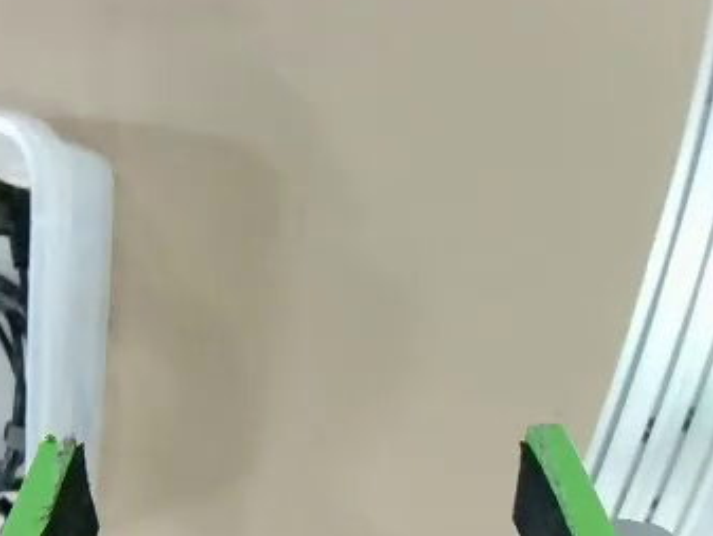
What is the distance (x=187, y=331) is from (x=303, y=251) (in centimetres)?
9.4

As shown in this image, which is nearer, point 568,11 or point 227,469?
point 568,11

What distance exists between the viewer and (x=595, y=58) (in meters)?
0.42

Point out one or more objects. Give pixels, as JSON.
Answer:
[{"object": "bin", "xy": [81, 299]}]

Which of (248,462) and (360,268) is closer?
(360,268)

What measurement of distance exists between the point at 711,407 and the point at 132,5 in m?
0.53

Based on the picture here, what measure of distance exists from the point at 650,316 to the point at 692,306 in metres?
0.04

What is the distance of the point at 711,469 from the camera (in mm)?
582

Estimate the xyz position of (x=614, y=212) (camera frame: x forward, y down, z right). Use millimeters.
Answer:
(427, -31, 150)

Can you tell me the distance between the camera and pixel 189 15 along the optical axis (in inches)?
17.89

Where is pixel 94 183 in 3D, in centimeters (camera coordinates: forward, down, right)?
(44.7, -5.1, -15.9)

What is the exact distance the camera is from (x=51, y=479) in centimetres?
12.1

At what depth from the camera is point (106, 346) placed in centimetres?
49.3

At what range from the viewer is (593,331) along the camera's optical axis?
17.25 inches

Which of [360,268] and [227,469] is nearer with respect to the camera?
[360,268]

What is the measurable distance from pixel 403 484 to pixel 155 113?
281mm

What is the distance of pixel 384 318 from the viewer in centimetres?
45.8

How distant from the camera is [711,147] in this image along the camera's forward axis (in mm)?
545
